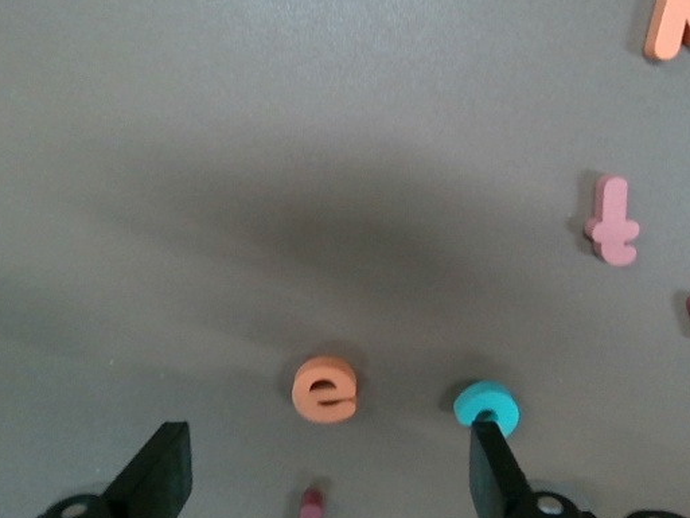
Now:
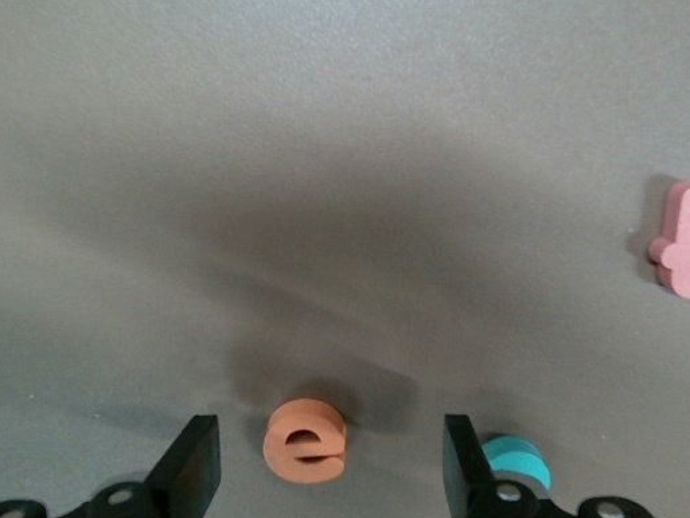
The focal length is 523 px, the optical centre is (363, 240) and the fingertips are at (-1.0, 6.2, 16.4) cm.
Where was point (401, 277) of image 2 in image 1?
[395, 260]
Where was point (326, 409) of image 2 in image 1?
[340, 363]
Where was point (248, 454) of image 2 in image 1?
[278, 400]
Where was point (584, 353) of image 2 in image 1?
[540, 313]
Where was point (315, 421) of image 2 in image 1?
[332, 372]
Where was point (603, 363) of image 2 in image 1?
[556, 321]
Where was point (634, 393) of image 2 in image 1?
[582, 344]
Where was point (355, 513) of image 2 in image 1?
[367, 448]
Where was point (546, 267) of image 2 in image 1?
[506, 246]
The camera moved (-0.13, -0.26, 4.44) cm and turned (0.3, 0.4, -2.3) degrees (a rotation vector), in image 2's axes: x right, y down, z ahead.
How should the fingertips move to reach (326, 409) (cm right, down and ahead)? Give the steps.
Match in image 1: (340, 363)
Lens distortion: small
With the camera's turn undone = (340, 363) rotated by (-0.3, -0.4, 2.3) degrees = (331, 365)
Shift in y = 365 - 409 = -44 px
Pixels from centre = 365 - 240 = 125 px
Depth = (focal length · move down - pixels from centre · move ahead) / shift = (523 · (-0.26) - 125 · 4.44) / (-44) = (-135.98 - 555) / (-44) = -690.98 / (-44) = 15.7 cm
Right of the camera = (x - centre x) · depth / focal length = (326 - 363) · 15.7 / 523 = -1.1 cm
Down from the camera = (y - centre y) · depth / focal length = (409 - 240) · 15.7 / 523 = 5.1 cm
Offset = (right, down, depth) - fingertips = (-1.1, 5.1, 15.7) - (-1.0, 6.2, 16.4) = (-0.1, -1.1, -0.7) cm
Between the fingers? maybe
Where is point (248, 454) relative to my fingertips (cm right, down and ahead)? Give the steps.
Match in image 1: (278, 400)
Lens distortion: small
With the camera's turn undone = (278, 400) rotated by (-0.3, -0.4, 2.3) degrees = (268, 400)
Shift in y = 400 - 454 = -54 px
Pixels from centre = 400 - 240 = 160 px
Depth = (focal length · move down - pixels from centre · move ahead) / shift = (523 · (-0.26) - 160 · 4.44) / (-54) = (-135.98 - 710.4) / (-54) = -846.38 / (-54) = 15.7 cm
Right of the camera = (x - centre x) · depth / focal length = (248 - 363) · 15.7 / 523 = -3.5 cm
Down from the camera = (y - centre y) · depth / focal length = (454 - 240) · 15.7 / 523 = 6.4 cm
Offset = (right, down, depth) - fingertips = (-3.5, 6.4, 15.7) - (-1.0, 6.2, 16.4) = (-2.5, 0.2, -0.7) cm
Between the fingers? maybe
